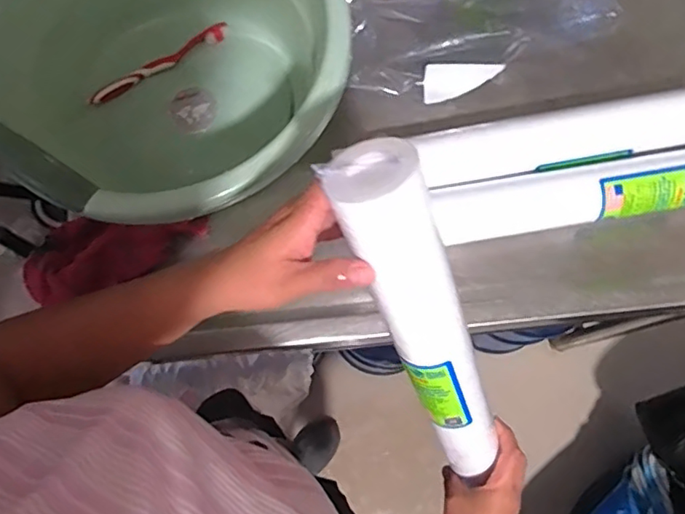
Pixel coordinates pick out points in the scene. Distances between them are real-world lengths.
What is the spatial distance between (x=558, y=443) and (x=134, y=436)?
1.30 m

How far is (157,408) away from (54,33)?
0.47 meters

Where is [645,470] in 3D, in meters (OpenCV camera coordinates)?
(0.595, 0.420, 1.109)

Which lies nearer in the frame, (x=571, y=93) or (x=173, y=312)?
(x=173, y=312)

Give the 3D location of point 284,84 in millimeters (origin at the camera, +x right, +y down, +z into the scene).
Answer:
(-68, -203, 663)

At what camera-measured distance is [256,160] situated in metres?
0.48

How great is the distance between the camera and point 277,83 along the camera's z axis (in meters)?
0.67

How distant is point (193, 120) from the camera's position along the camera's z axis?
662mm

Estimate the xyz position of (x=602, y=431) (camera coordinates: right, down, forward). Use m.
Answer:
(0.661, 0.444, 1.436)

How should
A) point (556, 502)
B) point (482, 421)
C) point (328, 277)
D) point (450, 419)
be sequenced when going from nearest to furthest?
point (328, 277), point (450, 419), point (482, 421), point (556, 502)

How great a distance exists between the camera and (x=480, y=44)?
25.43 inches

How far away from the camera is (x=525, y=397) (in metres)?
1.39

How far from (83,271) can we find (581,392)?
48.37 inches

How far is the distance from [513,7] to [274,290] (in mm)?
484

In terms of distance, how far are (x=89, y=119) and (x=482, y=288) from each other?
1.652 ft

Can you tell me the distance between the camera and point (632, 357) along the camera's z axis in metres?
1.47

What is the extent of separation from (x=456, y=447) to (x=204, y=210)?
0.34 metres

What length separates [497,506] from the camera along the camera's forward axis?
1.831ft

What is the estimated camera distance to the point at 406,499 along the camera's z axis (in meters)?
1.34

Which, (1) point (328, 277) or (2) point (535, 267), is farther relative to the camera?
(2) point (535, 267)

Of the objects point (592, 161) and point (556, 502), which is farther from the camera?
point (556, 502)

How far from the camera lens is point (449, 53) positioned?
65.3cm

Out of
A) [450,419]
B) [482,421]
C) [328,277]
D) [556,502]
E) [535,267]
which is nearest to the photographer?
[328,277]
